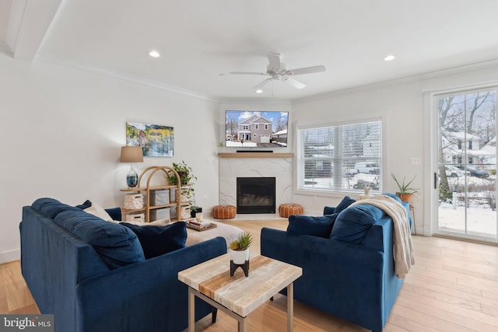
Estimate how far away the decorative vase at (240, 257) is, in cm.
137.6
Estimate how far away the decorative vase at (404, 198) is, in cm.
403.5
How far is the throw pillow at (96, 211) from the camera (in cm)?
223.6
